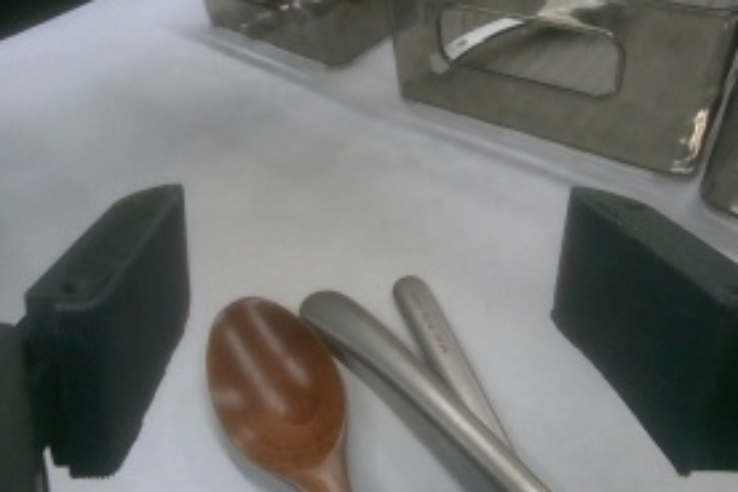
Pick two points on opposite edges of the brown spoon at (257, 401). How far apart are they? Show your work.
Physical span ≈ 4.3 cm
Edges: (211, 404), (344, 397)
Span in the image = √((344 − 211)² + (404 − 397)²) = 133 px
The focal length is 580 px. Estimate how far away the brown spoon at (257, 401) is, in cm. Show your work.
Depth = focal length × physical span ÷ span in the image = 580 × 4.3 ÷ 133 = 18.8 cm
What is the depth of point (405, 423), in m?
0.186
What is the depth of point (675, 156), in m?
0.232
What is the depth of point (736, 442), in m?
0.070
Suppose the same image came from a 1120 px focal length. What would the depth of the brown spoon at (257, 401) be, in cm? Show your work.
Depth = focal length × physical span ÷ span in the image = 1120 × 4.3 ÷ 133 = 36.2 cm
